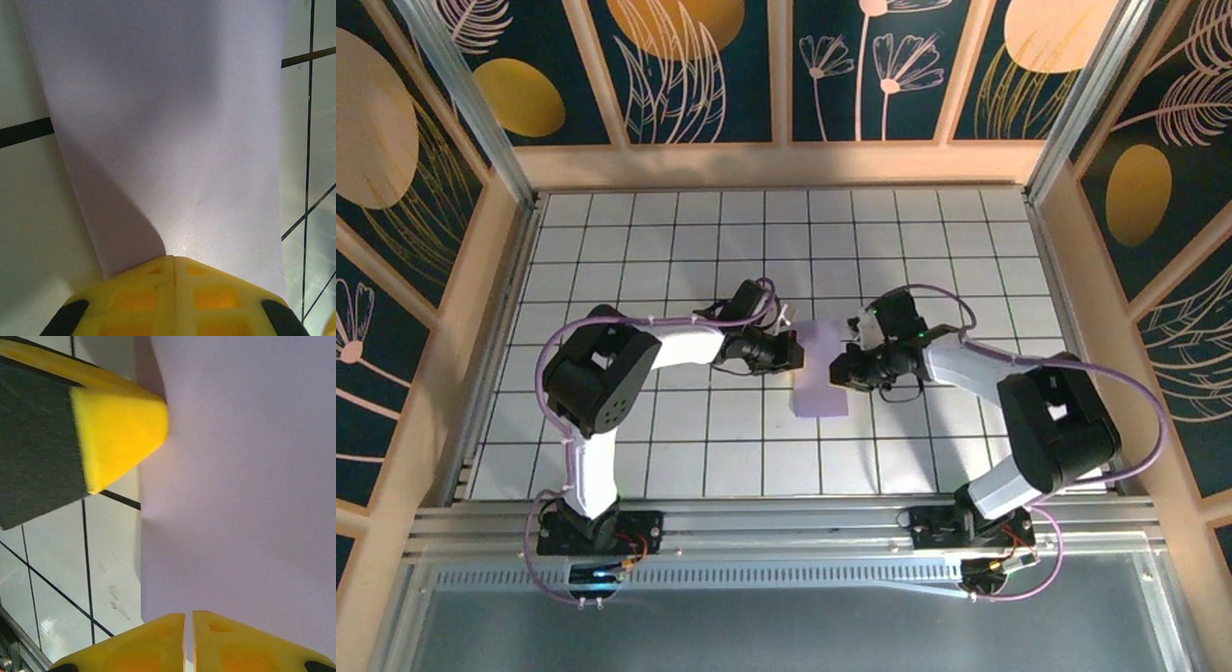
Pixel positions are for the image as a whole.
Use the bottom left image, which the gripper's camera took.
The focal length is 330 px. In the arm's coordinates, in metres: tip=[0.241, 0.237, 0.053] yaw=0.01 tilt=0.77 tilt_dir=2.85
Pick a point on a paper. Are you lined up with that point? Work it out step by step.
Paper: pixel (273, 471)
Spot straight below the gripper: (264, 577)
Offset right in the picture ≈ 0.003 m
Offset up in the picture ≈ 0.040 m
Picture right, in the arm's axes = (cos(yaw), sin(yaw)) = (cos(0.01), sin(0.01)) = (1.000, 0.010)
Picture up, in the arm's axes = (-sin(yaw), cos(yaw)) = (-0.010, 1.000)
Move = offset right * picture right + offset up * picture up = 0.003 * (1.000, 0.010) + 0.040 * (-0.010, 1.000) = (0.003, 0.040) m
New position = tip + move = (0.241, 0.237) + (0.003, 0.040) = (0.244, 0.277) m
Distance to move = sqrt(0.003^2 + 0.040^2) = 0.040 m
Lined up (within 0.02 m)? 0.040 >= 0.02, so no
